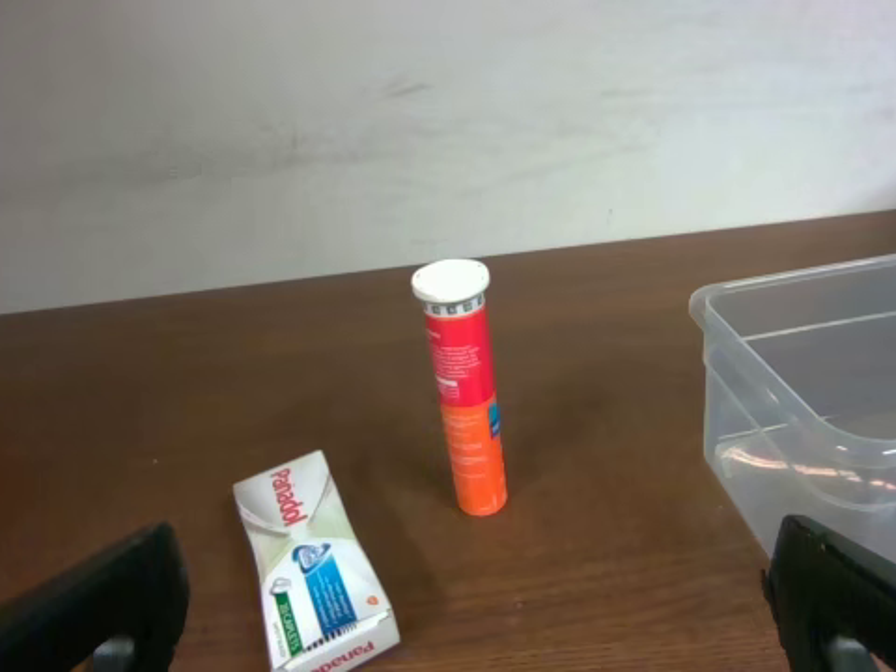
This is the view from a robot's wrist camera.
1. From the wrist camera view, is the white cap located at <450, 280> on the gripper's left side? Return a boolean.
true
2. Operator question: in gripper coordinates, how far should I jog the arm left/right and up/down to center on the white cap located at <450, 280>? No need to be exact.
Left 0.01 m / down 0.02 m.
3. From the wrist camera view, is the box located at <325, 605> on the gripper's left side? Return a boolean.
true
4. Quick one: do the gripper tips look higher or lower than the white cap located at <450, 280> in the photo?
Lower.
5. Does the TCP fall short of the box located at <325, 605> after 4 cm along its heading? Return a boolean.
true
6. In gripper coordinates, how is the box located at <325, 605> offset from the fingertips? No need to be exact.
Left 0.06 m / down 0.14 m / forward 0.10 m.
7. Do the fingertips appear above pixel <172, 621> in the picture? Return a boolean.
True.
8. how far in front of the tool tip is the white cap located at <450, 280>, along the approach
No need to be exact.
Approx. 0.18 m.
